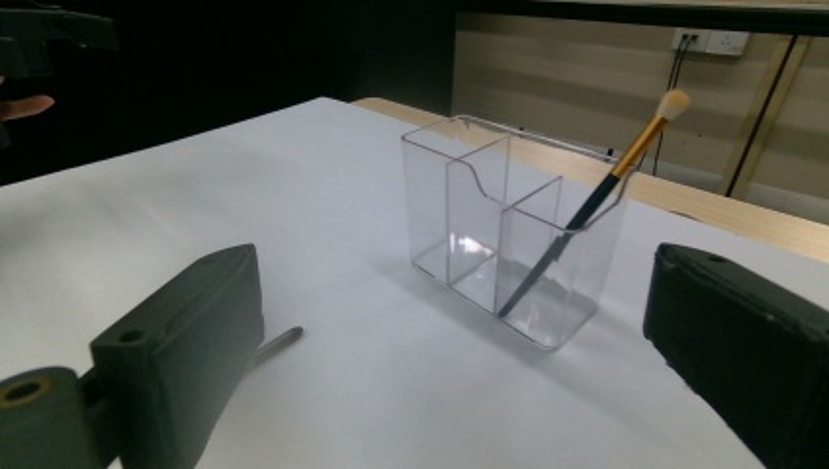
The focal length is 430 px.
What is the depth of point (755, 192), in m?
1.26
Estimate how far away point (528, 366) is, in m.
0.24
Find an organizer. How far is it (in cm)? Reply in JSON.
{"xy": [491, 208], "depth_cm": 23.2}
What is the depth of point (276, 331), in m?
0.27
